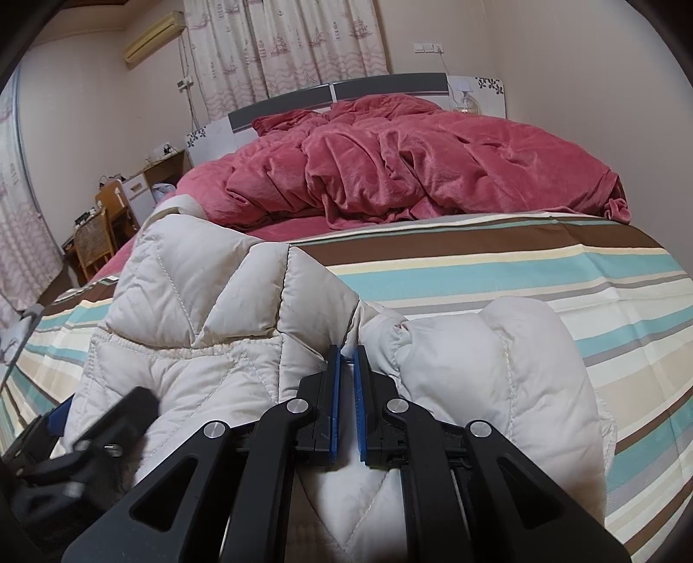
**Question:** Point to the striped bedspread.
**Answer:** (498, 269)

**Question:** Is the spot at pixel (366, 426) nearer to the point the photo was taken from than the spot at pixel (261, 267)? (Y/N)
**Answer:** Y

**Question:** What's the depth to the crimson duvet at (412, 169)? Round it.
**Answer:** That's 17 inches.

